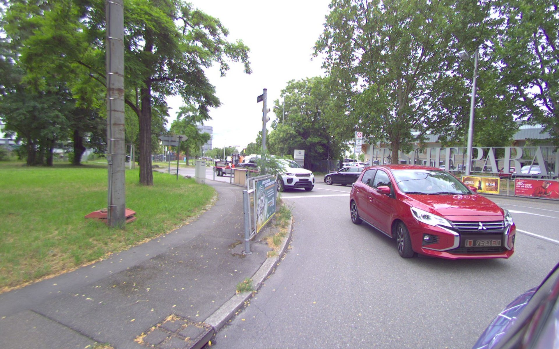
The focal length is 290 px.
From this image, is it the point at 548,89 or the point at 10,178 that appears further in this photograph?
the point at 548,89

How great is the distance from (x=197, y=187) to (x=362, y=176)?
6.62m

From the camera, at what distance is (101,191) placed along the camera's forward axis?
8911 mm

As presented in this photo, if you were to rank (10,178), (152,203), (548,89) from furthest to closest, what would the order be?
(548,89) → (10,178) → (152,203)

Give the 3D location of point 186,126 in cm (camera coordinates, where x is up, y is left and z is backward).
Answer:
(896, 1856, -6016)

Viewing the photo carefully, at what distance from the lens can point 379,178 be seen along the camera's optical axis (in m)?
6.31

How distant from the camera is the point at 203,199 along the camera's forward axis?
28.8 ft

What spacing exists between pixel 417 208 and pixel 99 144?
115 ft

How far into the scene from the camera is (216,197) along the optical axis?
32.0 ft

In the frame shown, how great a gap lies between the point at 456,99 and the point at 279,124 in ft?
67.7

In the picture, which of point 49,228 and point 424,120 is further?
point 424,120

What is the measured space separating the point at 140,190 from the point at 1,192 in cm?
355

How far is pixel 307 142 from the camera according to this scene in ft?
120

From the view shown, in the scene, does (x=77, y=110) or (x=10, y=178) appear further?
(x=77, y=110)

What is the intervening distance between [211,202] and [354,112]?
2271 centimetres

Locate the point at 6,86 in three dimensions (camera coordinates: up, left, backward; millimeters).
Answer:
(6048, 20030, -21531)

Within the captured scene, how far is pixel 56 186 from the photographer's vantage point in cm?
998

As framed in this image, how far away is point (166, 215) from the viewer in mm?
6217

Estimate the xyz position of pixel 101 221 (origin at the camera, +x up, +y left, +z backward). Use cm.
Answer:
(-86, 311, -516)

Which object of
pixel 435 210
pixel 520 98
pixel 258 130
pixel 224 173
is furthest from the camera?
pixel 258 130

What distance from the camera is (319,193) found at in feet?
42.6

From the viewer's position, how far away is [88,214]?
17.4 ft

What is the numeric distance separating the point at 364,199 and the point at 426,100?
2211 cm
